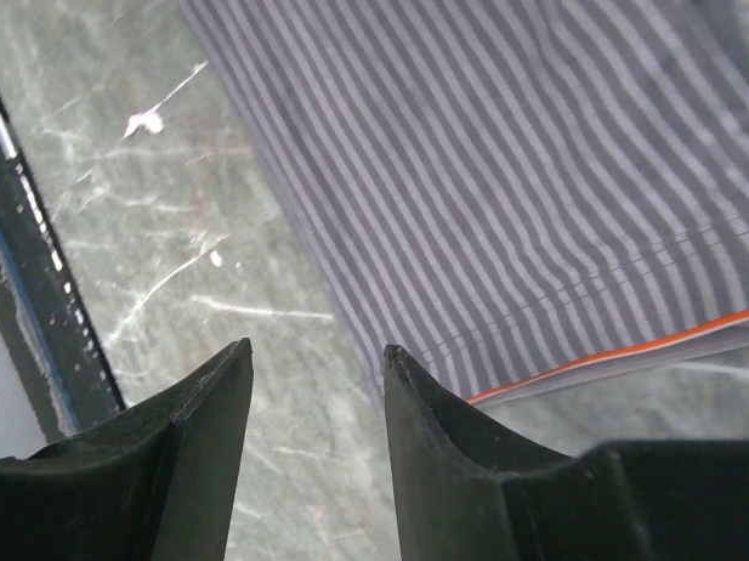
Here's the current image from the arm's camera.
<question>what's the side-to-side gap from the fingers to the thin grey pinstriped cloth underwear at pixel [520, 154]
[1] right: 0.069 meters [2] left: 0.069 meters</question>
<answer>1</answer>
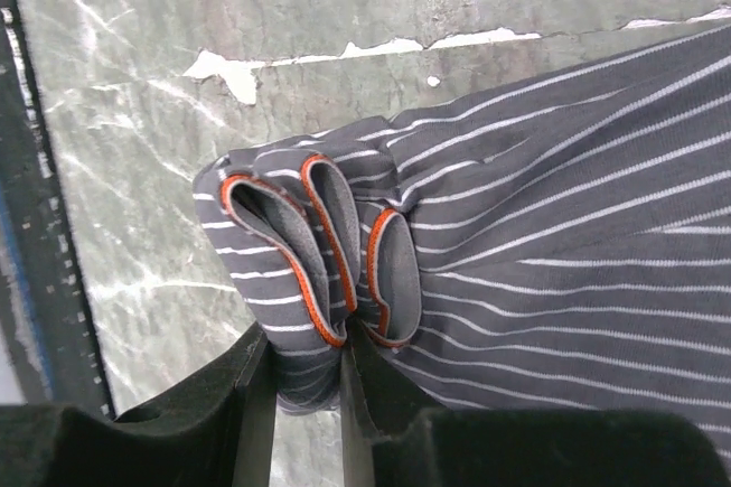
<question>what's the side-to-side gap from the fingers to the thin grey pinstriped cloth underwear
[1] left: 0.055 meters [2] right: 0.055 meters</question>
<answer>2</answer>
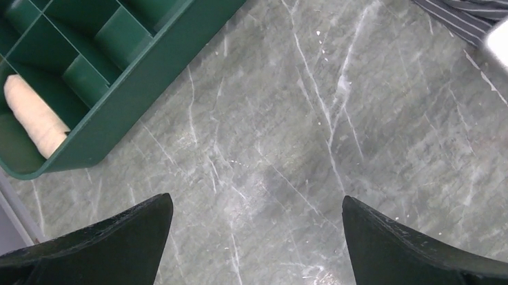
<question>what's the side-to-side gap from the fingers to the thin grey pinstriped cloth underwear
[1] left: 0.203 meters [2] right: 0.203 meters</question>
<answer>2</answer>
